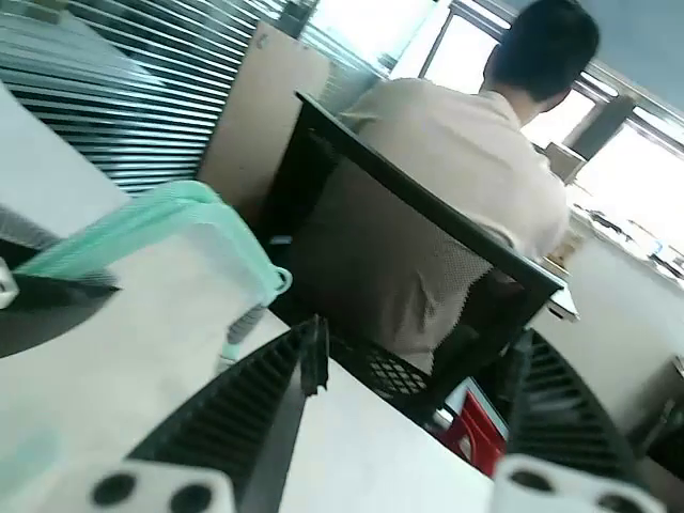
In the real scene, pixel (555,128) and pixel (595,330) are separated by 0.97 m, point to point.
The range from the camera to pixel (249,473) is 0.08 m.
Measured in 3D, the distance from pixel (604,115) to pixel (465,51) is 0.70 m.
In camera coordinates, pixel (555,128) has a depth of 2.25 m.
The range from the camera to pixel (226,493) is 0.07 m.
Pixel (465,51) is at a depth of 2.31 m.
Pixel (631,259) sits 2.19 m from the camera.
